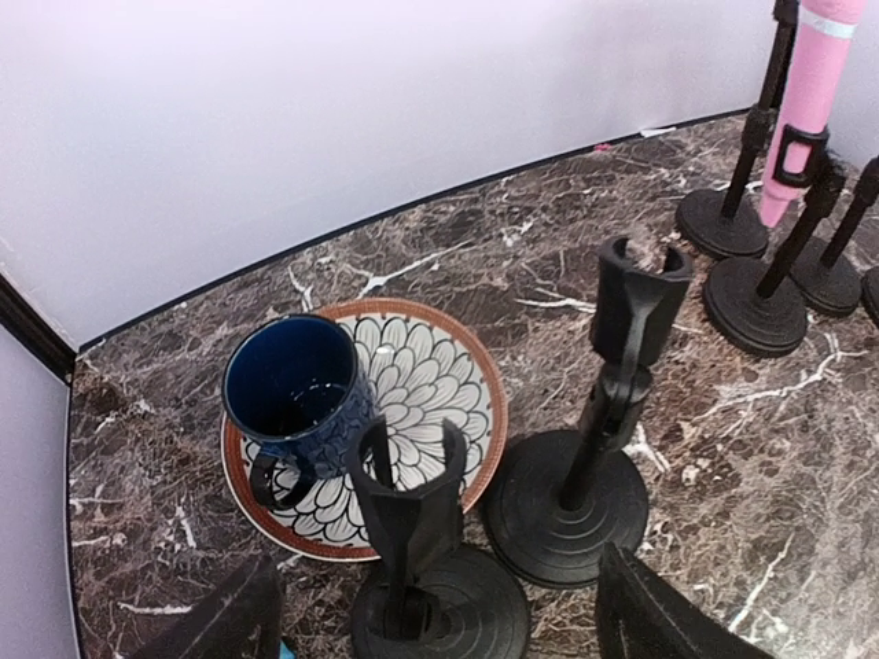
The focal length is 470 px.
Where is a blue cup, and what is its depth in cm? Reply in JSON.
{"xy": [297, 397], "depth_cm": 32.9}
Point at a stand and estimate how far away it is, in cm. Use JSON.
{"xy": [566, 494], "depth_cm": 25.9}
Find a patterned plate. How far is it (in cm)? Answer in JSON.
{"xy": [431, 371], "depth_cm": 35.9}
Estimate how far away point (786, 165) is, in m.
0.24
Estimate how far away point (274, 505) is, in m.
0.25
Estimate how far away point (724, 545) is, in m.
0.26
